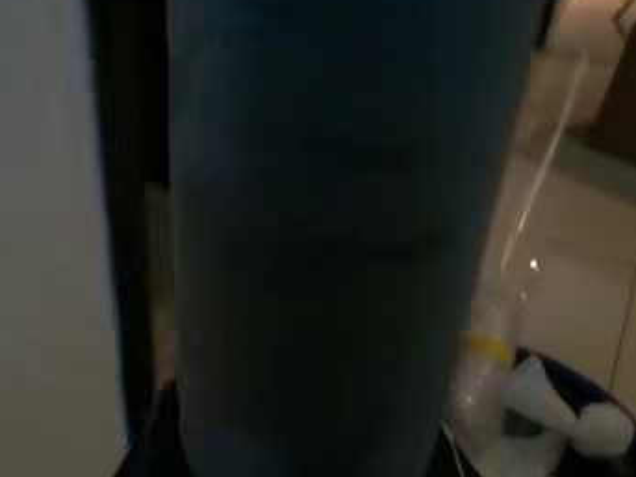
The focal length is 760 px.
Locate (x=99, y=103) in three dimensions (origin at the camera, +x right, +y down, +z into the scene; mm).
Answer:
(-115, -71, 394)

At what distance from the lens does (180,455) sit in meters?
0.071

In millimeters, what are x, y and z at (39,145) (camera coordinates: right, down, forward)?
(-137, -46, 365)

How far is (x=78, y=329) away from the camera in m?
0.441

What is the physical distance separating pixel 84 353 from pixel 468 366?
38.0cm

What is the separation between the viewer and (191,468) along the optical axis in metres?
0.068

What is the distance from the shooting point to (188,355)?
0.062m

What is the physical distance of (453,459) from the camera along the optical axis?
7.6 cm

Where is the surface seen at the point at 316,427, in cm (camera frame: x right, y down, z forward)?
(0.0, 1.5, 6.0)

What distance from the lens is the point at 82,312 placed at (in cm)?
43.8

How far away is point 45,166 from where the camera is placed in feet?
1.224

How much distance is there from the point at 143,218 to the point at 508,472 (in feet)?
1.353

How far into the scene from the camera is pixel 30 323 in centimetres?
39.4

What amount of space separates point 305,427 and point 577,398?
0.751m

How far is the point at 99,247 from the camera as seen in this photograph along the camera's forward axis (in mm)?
436
